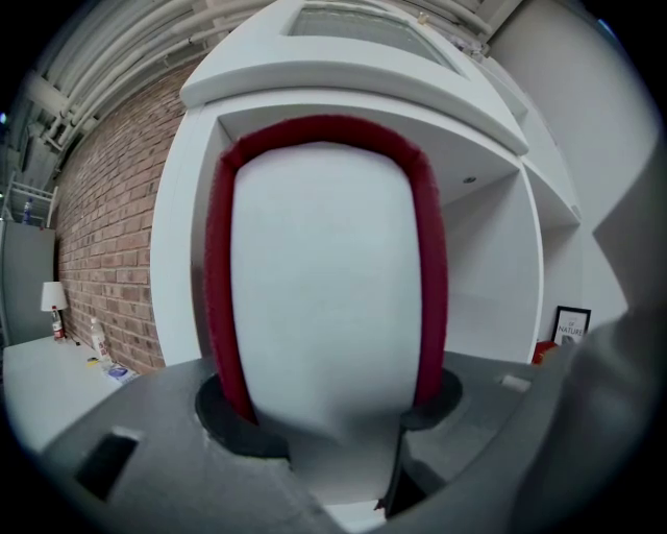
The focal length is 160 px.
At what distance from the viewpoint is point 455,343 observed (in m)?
0.18

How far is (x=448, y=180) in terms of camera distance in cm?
14.0

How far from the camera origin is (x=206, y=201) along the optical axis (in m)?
0.07

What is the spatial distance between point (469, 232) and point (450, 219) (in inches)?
1.52

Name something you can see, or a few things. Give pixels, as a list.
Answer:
- book [327,271]

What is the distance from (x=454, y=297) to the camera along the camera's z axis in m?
0.20

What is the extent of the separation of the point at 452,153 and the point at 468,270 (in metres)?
0.15

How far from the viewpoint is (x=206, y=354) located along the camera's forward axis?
2.86 inches

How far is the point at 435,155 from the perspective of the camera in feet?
0.34

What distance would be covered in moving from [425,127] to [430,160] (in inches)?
1.63

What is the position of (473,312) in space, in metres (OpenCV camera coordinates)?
(0.180, 0.063, 0.160)

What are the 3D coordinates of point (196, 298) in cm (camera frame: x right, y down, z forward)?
(-6.3, 1.6, 5.8)

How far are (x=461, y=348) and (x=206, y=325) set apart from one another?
28.5 centimetres

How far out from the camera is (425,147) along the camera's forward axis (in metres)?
0.10

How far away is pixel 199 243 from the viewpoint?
0.06 metres
